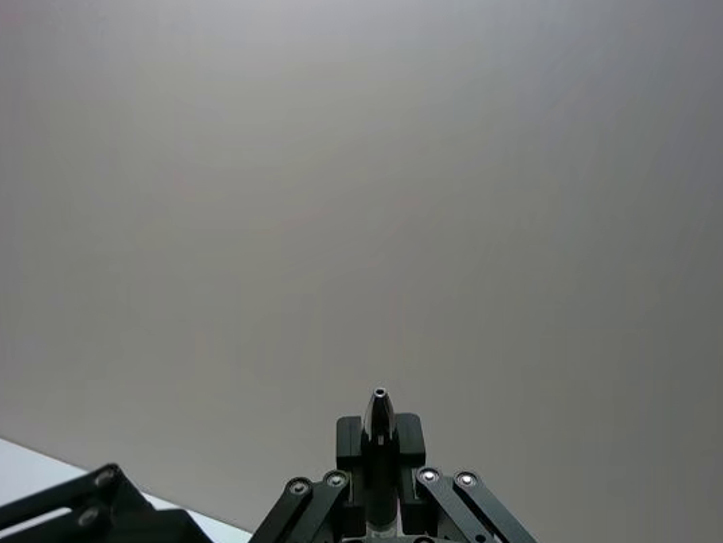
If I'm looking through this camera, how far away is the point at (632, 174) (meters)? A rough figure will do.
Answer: 0.43 meters
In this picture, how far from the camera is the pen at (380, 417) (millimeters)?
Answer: 148 millimeters
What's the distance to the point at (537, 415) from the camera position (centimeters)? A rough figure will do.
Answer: 45 centimeters
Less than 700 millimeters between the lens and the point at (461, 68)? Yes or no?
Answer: yes
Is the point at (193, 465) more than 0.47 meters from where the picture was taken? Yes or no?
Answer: yes
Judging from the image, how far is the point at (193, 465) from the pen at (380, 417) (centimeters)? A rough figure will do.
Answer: 52 centimeters
